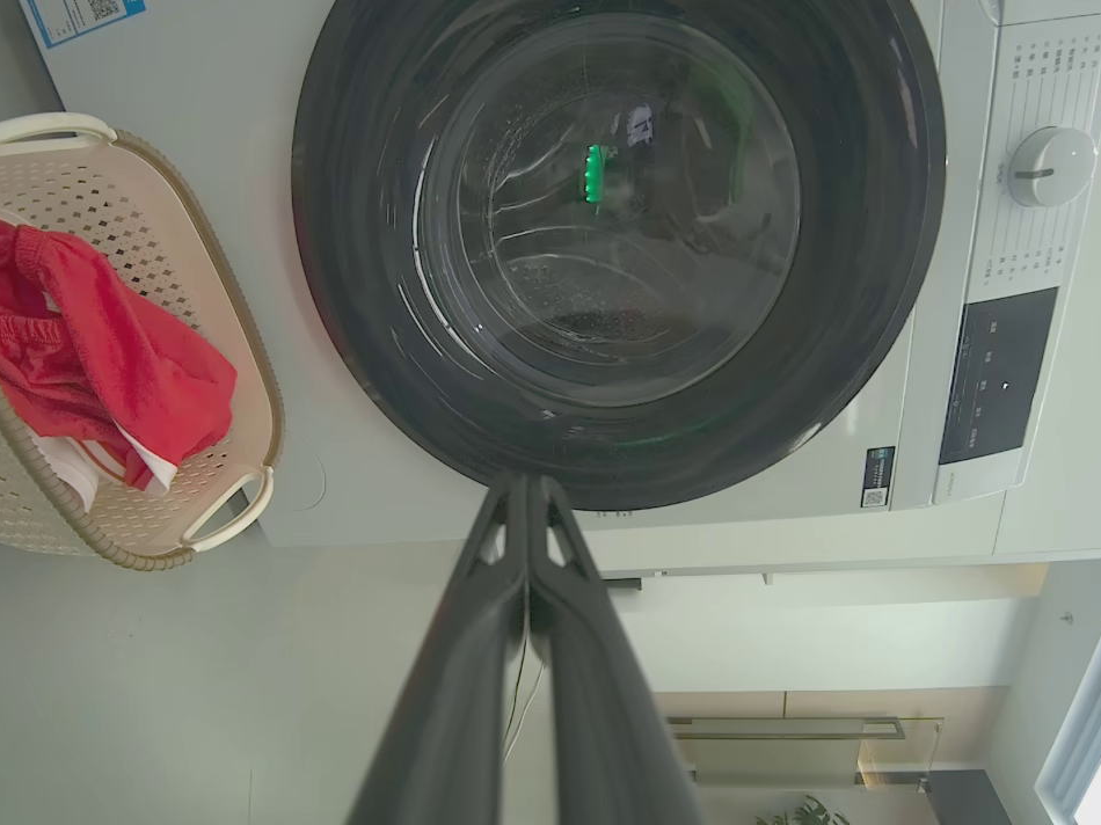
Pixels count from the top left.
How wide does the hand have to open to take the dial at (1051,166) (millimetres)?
55 mm

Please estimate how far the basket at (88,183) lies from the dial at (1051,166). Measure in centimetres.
70.4 cm

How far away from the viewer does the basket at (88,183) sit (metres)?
0.396 m

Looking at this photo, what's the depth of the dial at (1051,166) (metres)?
0.398 m

